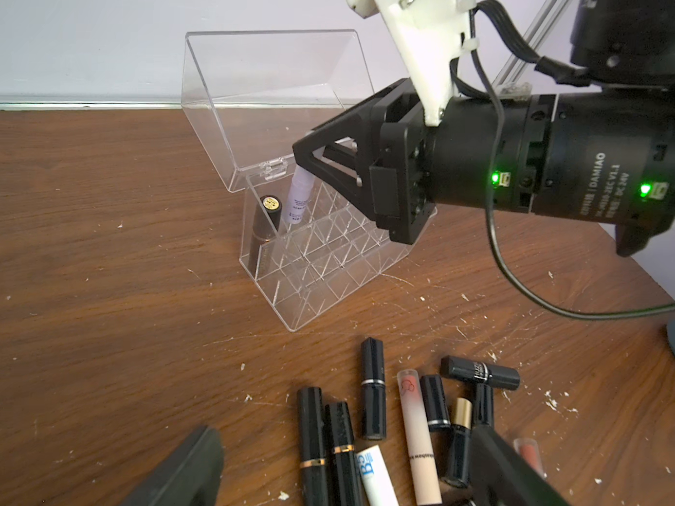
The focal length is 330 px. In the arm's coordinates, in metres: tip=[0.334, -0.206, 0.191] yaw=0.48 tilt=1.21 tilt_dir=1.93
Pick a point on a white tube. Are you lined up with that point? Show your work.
White tube: pixel (297, 198)
Spot straight below the gripper: (265, 504)
Offset right in the picture ≈ -0.012 m (measured parallel to the ground, though from here the point appears right of the landing spot)
Offset up in the picture ≈ 0.191 m
Picture right, in the arm's axes = (cos(yaw), sin(yaw)) = (cos(0.48), sin(0.48)) = (0.887, 0.462)
Picture up, in the arm's axes = (-sin(yaw), cos(yaw)) = (-0.462, 0.887)
Move = offset right × picture right + offset up × picture up = -0.012 × (0.887, 0.462) + 0.191 × (-0.462, 0.887) = (-0.099, 0.164) m
Goal = tip + move = (0.334, -0.206) + (-0.099, 0.164) = (0.235, -0.042) m
Distance to move = √((-0.099)² + 0.164²) = 0.192 m
Lined up (within 0.02 m)? 0.192 ≥ 0.02, so no
